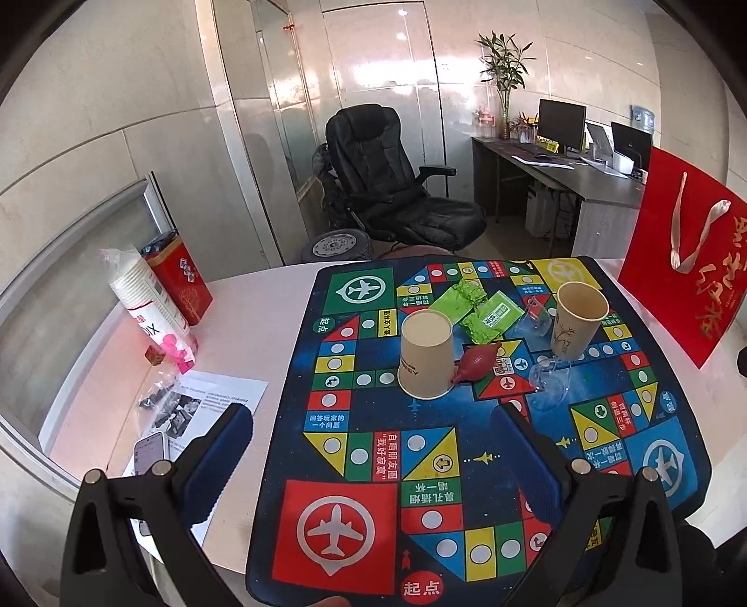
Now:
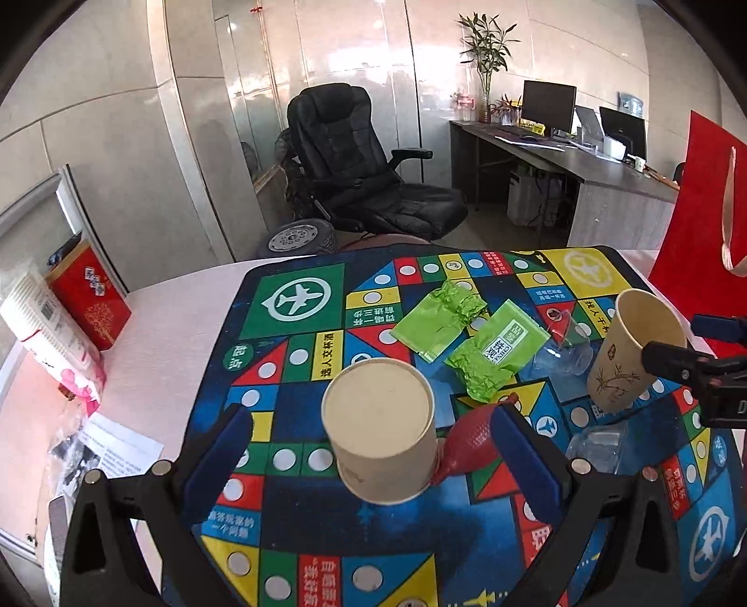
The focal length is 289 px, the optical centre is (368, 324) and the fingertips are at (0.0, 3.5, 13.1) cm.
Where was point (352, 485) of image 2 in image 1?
[407, 388]
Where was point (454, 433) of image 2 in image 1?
[464, 357]
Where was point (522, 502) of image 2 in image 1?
[505, 402]
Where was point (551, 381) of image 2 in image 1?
[525, 339]
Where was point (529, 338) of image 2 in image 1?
[511, 313]
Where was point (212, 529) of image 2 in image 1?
[313, 427]
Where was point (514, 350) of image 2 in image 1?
[501, 320]
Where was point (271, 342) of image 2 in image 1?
[347, 316]
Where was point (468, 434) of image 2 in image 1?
[473, 358]
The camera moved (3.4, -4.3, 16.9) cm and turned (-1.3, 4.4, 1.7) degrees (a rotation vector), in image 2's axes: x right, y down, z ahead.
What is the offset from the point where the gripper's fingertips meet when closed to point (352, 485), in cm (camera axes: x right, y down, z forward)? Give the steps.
In image 1: (407, 388)
Lens distortion: too large to triangulate
Depth by eye ≈ 17.0 cm
Right of the camera ≈ -1.1 cm
Down from the camera ≈ 10.7 cm
From the fingertips = (right, down, depth) - fingertips = (-1.1, 10.7, 17.0) - (0.0, 3.5, 13.1) = (-1.1, 7.2, 3.9) cm
If I closed now, would that point be between the fingertips? no
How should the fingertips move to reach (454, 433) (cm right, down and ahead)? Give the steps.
In image 1: (464, 357)
Lens distortion: too large to triangulate
Depth by eye ≈ 17.3 cm
Right of the camera ≈ 5.6 cm
Down from the camera ≈ 7.1 cm
From the fingertips = (right, down, depth) - fingertips = (5.6, 7.1, 17.3) - (0.0, 3.5, 13.1) = (5.6, 3.6, 4.2) cm
If I closed now, would that point be between the fingertips? no
